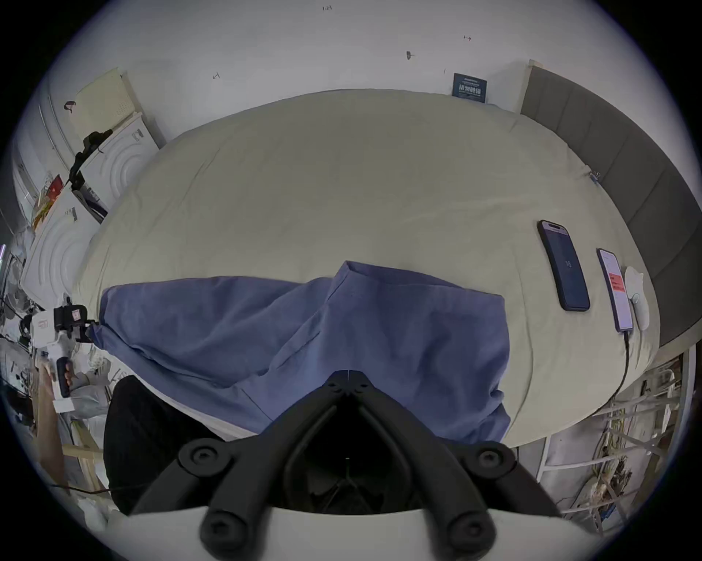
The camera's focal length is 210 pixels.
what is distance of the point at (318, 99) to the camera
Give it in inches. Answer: 23.9 in
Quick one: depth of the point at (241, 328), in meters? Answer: 0.192 m
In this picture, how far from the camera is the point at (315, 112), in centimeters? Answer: 48.9 cm
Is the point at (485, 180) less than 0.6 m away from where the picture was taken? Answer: yep
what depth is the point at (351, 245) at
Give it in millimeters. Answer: 239 mm
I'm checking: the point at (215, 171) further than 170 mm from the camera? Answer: yep
